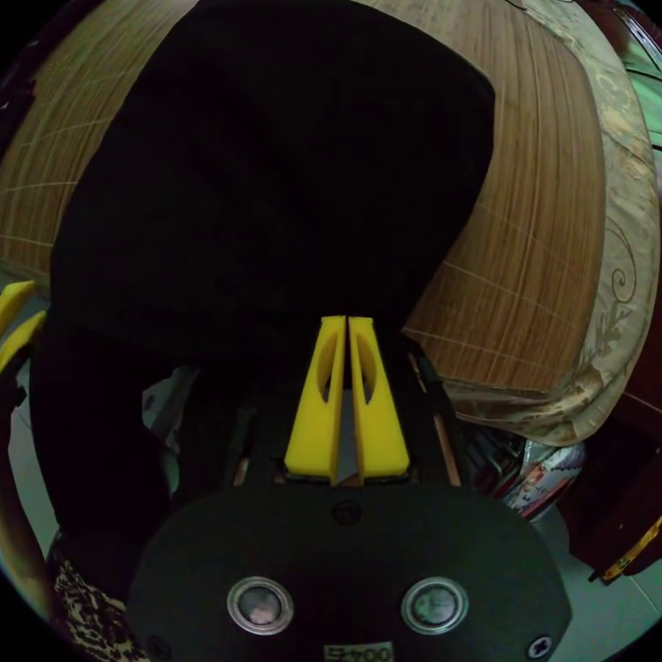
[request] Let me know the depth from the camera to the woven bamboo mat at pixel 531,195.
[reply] 6.9 inches
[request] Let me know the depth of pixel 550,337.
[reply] 8.5 inches
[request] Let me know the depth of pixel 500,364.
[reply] 8.5 inches
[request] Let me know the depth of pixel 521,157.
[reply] 6.4 inches
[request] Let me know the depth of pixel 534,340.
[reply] 8.4 inches
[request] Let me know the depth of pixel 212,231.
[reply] 4.8 inches
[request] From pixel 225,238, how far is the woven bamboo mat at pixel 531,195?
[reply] 11.5 inches
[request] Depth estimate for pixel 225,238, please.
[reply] 4.9 inches
